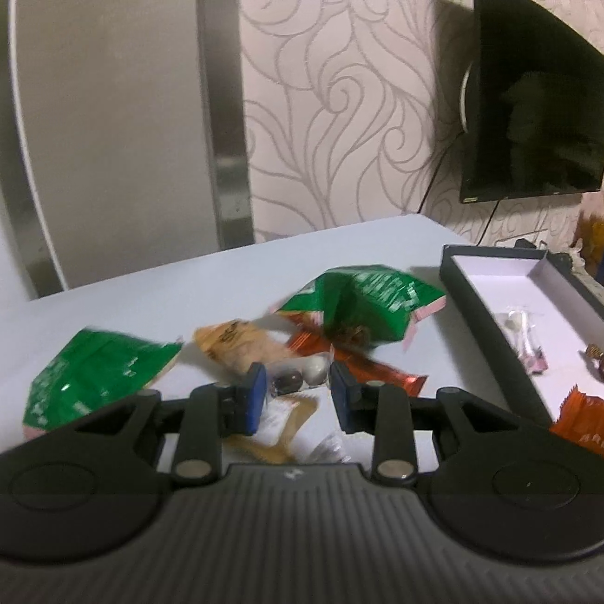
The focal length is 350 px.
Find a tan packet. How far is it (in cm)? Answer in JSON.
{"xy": [237, 344], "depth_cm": 25.8}
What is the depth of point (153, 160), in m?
0.442
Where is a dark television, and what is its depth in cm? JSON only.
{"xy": [539, 99], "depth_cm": 58.8}
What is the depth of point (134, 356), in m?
0.227
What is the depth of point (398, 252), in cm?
46.2
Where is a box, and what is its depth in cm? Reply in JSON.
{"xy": [487, 282], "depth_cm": 38.5}
